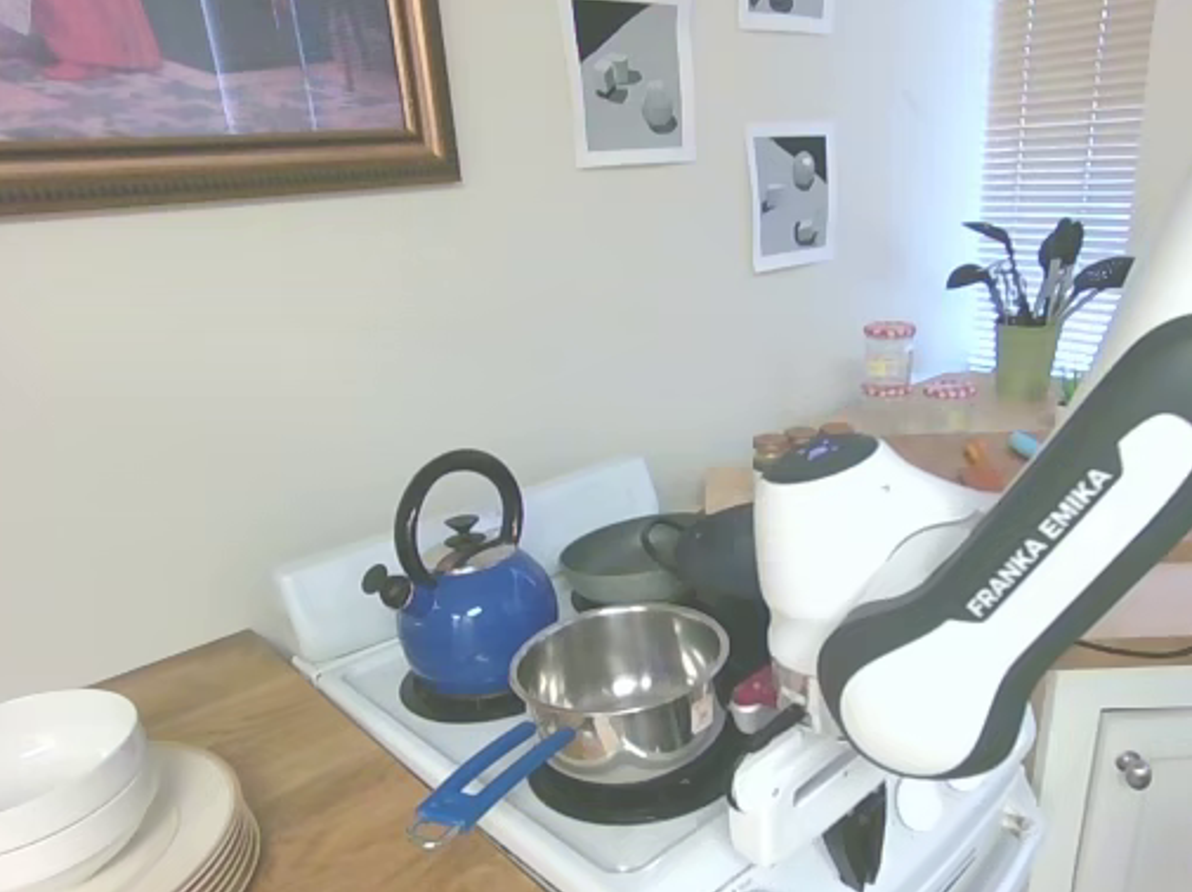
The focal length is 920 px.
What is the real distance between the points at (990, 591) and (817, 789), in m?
0.245
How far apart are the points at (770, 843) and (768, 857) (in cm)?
1.0
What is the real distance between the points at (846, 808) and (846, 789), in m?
0.016
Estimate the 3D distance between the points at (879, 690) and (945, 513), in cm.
12.1
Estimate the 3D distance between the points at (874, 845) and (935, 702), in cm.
29.3
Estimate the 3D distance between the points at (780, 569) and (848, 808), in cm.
19.1
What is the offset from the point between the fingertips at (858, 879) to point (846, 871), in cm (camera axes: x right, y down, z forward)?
-1.2, -1.0, -1.4
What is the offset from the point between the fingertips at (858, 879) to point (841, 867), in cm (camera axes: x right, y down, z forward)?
-1.5, -1.3, -1.2
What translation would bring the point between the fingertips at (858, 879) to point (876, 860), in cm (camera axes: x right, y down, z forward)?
1.1, -1.9, -1.3
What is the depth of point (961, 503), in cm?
49.6
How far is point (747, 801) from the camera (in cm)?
56.6
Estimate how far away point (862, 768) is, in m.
0.614
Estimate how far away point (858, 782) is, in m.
0.615
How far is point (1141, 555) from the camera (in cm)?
35.8
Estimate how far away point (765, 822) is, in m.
0.563
